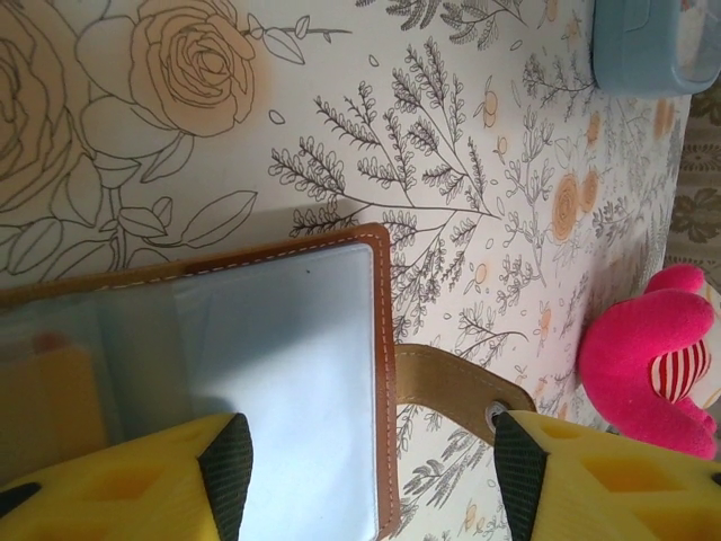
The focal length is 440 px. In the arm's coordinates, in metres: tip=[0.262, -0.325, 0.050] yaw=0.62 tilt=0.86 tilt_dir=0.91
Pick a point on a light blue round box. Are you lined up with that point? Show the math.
Light blue round box: at (639, 34)
Where the gripper would land if lowered vertically: (301, 395)
Offset right in the picture ≈ 0.209 m
Offset up in the picture ≈ 0.117 m
Picture right, in the arm's axes = (cos(yaw), sin(yaw)) = (cos(0.62), sin(0.62)) = (0.814, 0.581)
Picture up, in the arm's axes = (-sin(yaw), cos(yaw)) = (-0.581, 0.814)
Move = offset right · picture right + offset up · picture up = 0.209 · (0.814, 0.581) + 0.117 · (-0.581, 0.814) = (0.102, 0.217) m
Target = tip + move = (0.262, -0.325) + (0.102, 0.217) = (0.364, -0.108) m
Distance to move = √(0.102² + 0.217²) = 0.240 m
Lined up (within 0.02 m)? 0.240 ≥ 0.02, so no
